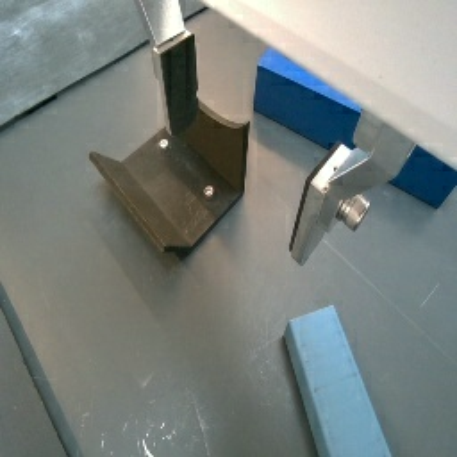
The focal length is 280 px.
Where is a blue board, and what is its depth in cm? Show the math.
Location: (343, 422)
Edge pixels: (305, 400), (361, 379)
Size in pixels = √((361 − 305)² + (400 − 379)²) = 60 px
Real size ≈ 4.2 cm
Depth = focal length × real size / size in pixels = 280 × 4.2 / 60 = 19.6 cm
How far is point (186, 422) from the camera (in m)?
0.21
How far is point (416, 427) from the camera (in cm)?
21.0
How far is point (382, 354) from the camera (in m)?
0.23
